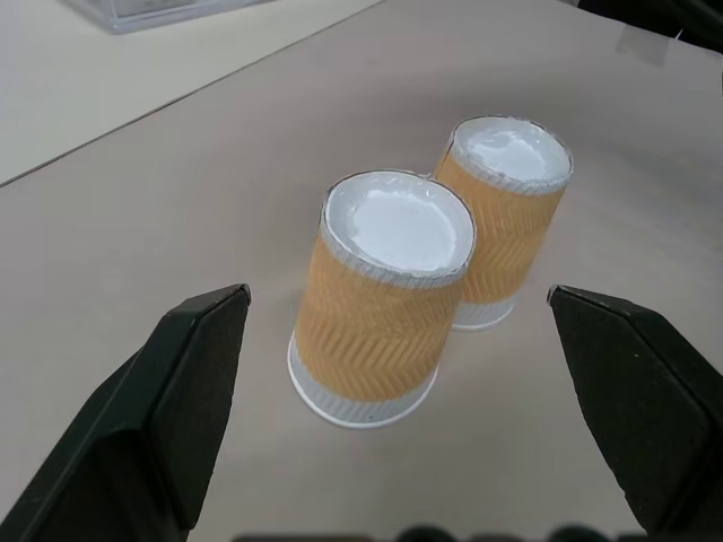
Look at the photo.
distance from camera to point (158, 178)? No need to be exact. Looks like 27 cm.
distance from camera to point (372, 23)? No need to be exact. Looks like 48 cm.
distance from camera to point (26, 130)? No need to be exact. Looks like 28 cm.
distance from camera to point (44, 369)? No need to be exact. Looks like 18 cm.
